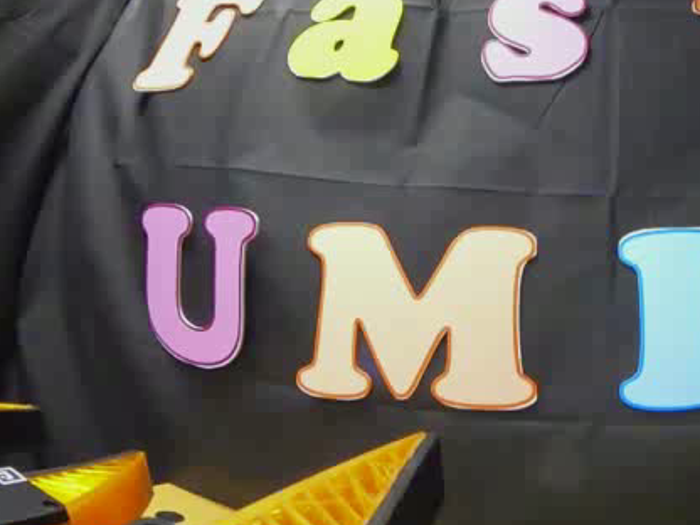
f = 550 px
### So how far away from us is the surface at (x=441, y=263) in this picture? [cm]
Approx. 84.5cm.

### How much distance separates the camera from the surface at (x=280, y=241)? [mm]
Approx. 943mm.

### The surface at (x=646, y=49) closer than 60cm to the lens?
Nope.

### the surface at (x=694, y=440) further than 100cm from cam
Nope.

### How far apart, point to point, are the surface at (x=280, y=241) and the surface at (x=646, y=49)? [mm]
Approx. 771mm.

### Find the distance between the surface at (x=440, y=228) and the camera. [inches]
Approx. 33.8in.

